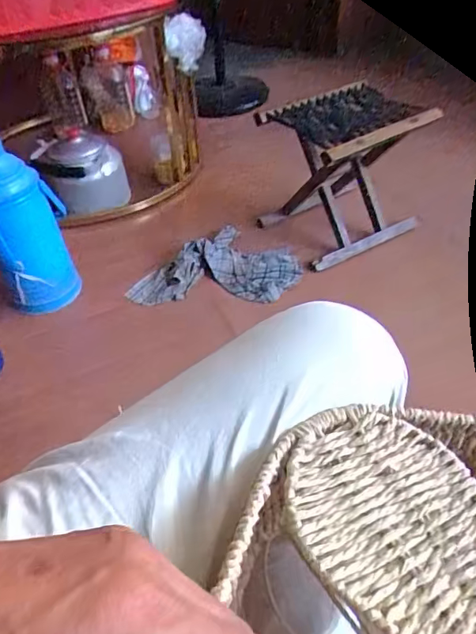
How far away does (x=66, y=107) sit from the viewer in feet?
5.716

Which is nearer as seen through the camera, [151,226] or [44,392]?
[44,392]

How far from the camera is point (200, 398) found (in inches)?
12.78

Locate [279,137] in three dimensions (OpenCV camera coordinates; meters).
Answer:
(0.120, -0.517, 1.420)

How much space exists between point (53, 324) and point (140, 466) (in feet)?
2.826

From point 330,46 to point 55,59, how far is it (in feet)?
3.543

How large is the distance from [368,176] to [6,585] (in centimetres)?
114.1

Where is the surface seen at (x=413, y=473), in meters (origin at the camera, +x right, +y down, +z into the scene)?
(0.102, 0.092, 0.288)

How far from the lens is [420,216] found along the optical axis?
3.953 feet

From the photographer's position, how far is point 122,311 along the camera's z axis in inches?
43.46

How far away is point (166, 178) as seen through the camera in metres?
1.523

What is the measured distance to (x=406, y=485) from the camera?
282mm

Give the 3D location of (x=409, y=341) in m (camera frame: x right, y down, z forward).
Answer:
(0.391, 0.057, 1.117)

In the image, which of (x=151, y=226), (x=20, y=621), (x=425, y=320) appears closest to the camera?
(x=20, y=621)

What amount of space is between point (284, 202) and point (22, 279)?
66.3 centimetres

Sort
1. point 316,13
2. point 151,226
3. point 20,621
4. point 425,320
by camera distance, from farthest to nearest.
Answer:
point 316,13
point 151,226
point 425,320
point 20,621

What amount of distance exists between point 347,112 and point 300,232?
0.300 m

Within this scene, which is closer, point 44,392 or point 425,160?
point 44,392

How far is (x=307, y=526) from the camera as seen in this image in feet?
0.849

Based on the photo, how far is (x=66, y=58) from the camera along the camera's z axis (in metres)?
1.513

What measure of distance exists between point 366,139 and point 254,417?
2.752 feet

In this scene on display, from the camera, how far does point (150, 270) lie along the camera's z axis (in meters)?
1.162

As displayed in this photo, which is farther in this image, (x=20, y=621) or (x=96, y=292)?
(x=96, y=292)
